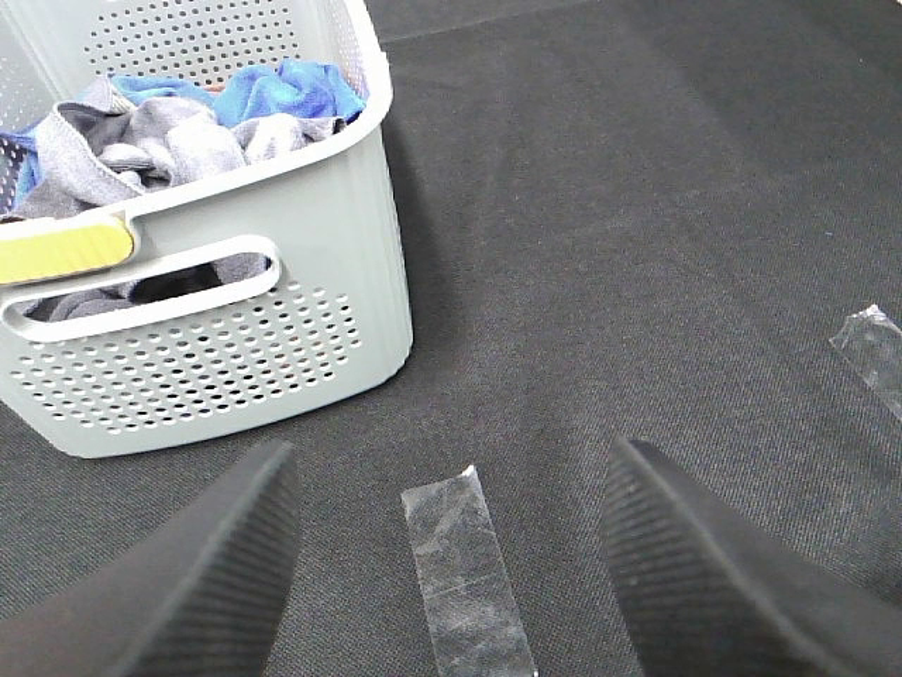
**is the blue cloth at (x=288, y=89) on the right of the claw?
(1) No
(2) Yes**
1

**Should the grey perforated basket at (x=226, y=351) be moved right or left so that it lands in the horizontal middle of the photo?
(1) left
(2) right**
2

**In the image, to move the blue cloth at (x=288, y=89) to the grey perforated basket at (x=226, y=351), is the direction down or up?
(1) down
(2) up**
1

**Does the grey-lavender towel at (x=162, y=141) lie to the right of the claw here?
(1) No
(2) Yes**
1

